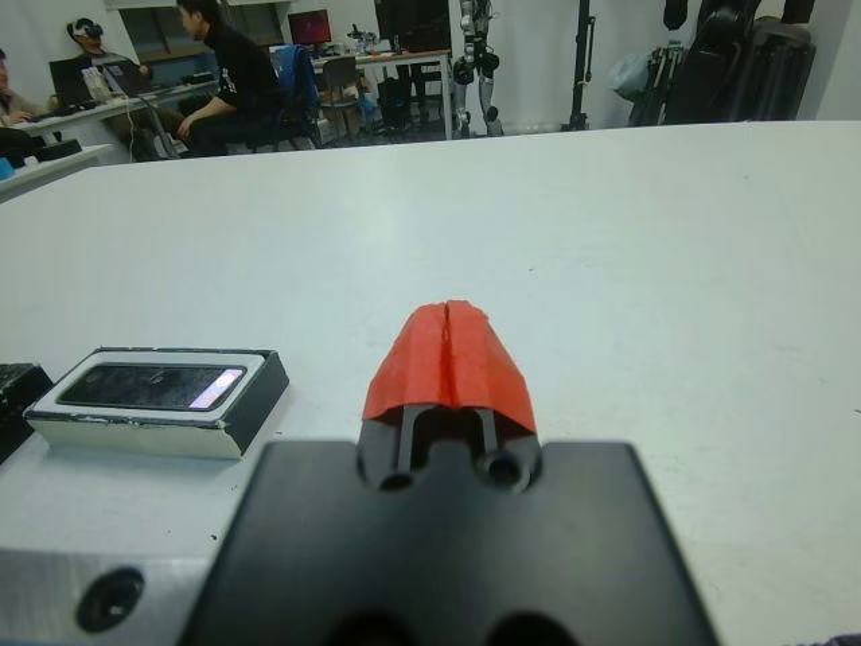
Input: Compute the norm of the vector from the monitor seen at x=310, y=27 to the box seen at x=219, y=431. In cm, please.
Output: Roughly 418.8 centimetres.
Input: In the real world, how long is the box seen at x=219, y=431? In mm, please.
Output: Roughly 107 millimetres.
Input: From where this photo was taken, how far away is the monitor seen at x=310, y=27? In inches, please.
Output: Roughly 127.6 inches.
